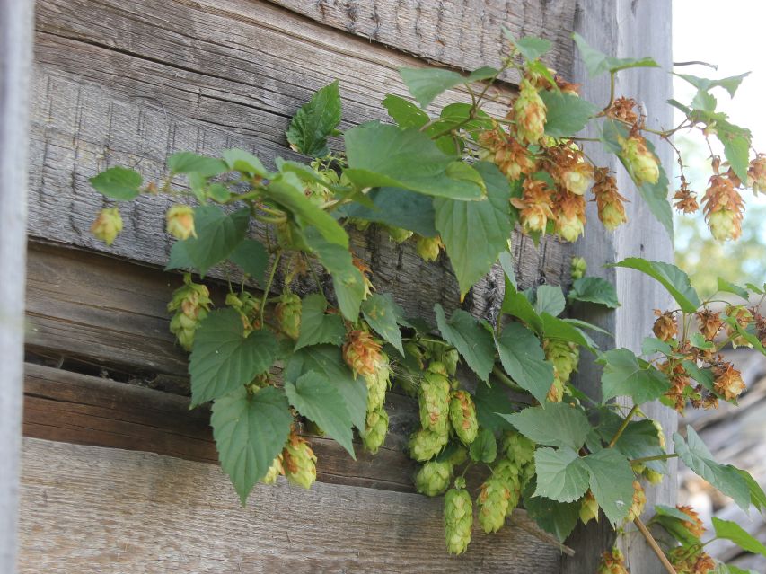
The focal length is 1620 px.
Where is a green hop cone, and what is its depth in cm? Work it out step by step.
Position in the image: (458, 517)
Edge pixels: (456, 553), (459, 478)
Size in the image = √((459 - 456)² + (553 - 478)²) = 75 px
Real size ≈ 4.2 cm
Distance from the camera = focal length × real size / size in the image = 1620 × 4.2 / 75 = 90.7 cm
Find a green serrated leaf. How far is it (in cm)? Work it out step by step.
Position in the image: (477, 226)
Edge pixels: (459, 291), (493, 163)
Size in the image = √((493 - 459)² + (291 - 163)²) = 132 px
Real size ≈ 6.7 cm
Distance from the camera = focal length × real size / size in the image = 1620 × 6.7 / 132 = 82.2 cm
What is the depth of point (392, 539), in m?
0.909
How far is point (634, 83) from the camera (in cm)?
103.9
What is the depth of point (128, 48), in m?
0.832
